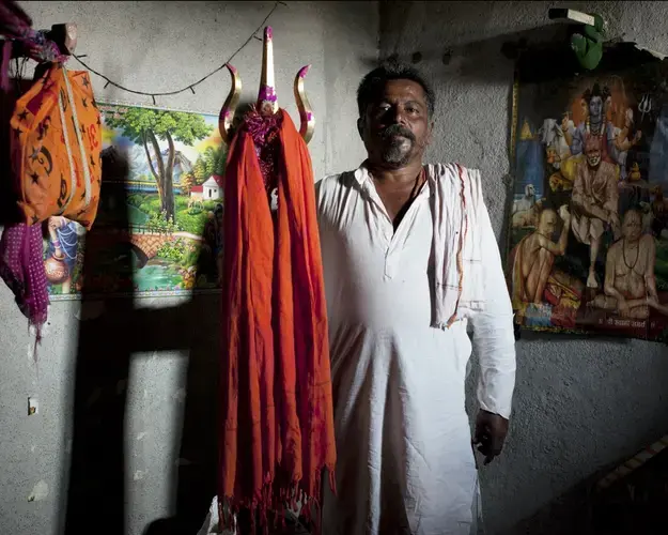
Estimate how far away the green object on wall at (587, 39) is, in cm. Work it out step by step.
Endpoints: (592, 14), (588, 70)
Actual size ≈ 16.9 cm
Size in the image = sqrt((592 - 588)^2 + (70 - 14)^2) = 56 px
Focal length ≈ 580 px
Distance = focal length * actual size / size in the image = 580 * 16.9 / 56 = 175.0 cm
